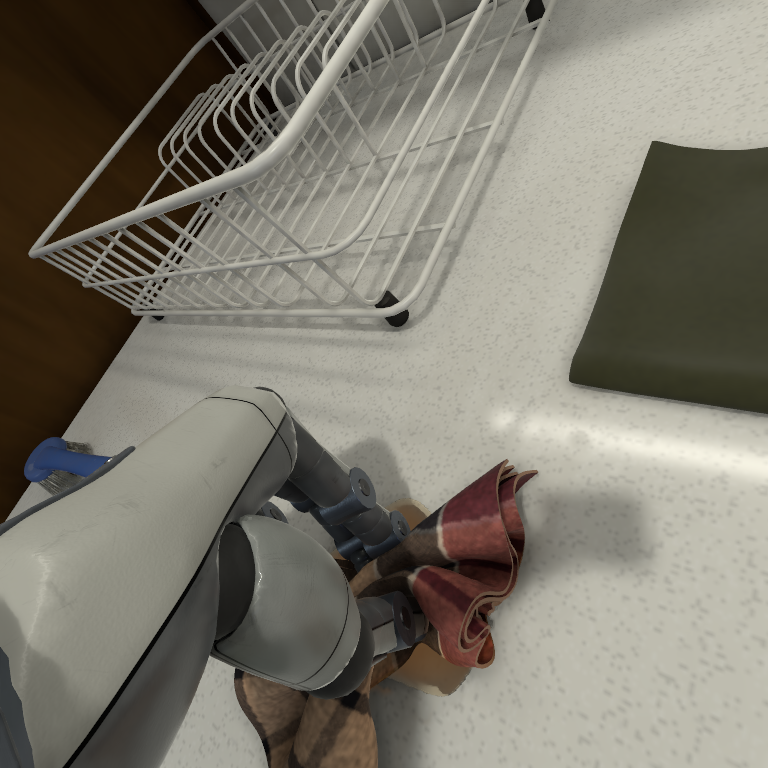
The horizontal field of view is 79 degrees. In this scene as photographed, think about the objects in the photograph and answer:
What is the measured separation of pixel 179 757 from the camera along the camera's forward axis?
0.21 metres

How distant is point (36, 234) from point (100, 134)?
135mm

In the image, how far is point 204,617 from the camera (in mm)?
77

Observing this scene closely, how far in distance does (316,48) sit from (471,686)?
2.129ft

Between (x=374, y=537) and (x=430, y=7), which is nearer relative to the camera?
(x=374, y=537)

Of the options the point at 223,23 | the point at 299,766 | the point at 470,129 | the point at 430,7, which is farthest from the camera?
the point at 223,23

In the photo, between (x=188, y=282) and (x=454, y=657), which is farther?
(x=188, y=282)

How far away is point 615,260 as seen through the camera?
204 mm

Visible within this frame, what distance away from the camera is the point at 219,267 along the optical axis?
0.926ft

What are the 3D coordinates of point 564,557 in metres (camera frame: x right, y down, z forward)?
(0.063, 0.061, 0.164)

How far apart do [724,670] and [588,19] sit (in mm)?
394

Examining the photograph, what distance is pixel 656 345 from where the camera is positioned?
17.7cm

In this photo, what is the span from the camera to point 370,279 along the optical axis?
320 mm

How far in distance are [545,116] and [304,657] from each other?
32.9 cm

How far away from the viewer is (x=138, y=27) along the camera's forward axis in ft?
1.76

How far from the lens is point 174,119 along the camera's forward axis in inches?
22.68

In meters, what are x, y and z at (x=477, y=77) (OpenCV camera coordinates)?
(0.076, -0.249, 0.379)

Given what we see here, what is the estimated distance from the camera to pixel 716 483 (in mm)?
150

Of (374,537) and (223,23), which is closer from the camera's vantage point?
(374,537)

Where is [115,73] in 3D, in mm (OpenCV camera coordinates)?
(-302, -350, 525)

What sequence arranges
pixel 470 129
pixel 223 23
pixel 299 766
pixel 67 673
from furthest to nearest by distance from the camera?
1. pixel 223 23
2. pixel 470 129
3. pixel 299 766
4. pixel 67 673

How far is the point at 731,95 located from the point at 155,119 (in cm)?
58.3

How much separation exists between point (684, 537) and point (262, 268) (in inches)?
15.09
